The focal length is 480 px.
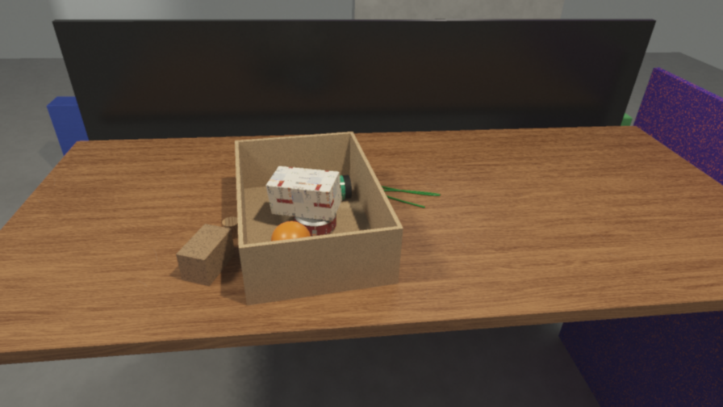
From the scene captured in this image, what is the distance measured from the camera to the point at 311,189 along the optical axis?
0.895 m

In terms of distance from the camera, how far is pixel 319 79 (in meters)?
1.366

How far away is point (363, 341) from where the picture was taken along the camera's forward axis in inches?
76.13

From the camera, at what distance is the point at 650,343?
4.729 feet

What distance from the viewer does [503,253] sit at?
36.37 inches

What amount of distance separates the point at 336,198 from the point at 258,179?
0.246 meters

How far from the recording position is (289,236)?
0.832 metres

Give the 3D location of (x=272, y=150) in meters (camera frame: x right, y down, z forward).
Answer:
(-0.197, -0.117, 1.062)

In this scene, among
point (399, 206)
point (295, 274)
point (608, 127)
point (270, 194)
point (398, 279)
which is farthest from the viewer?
point (608, 127)

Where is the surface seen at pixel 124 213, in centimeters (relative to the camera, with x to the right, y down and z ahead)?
(-49.5, 2.1, 100.7)

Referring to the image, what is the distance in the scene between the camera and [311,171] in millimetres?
942

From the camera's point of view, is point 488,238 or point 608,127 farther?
point 608,127

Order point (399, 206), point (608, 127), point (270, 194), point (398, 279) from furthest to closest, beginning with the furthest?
point (608, 127) → point (399, 206) → point (270, 194) → point (398, 279)

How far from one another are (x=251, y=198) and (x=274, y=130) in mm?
423

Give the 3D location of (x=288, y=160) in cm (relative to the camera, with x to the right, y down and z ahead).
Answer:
(-16.4, -9.7, 108.4)

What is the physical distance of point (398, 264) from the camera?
32.34 inches

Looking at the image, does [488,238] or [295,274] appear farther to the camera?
[488,238]

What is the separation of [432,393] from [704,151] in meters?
1.147

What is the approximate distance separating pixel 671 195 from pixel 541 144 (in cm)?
33.9

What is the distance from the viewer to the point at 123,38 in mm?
1246

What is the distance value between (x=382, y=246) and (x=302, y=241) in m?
0.135

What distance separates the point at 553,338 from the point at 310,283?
151.8 cm

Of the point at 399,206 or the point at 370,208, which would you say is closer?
the point at 370,208
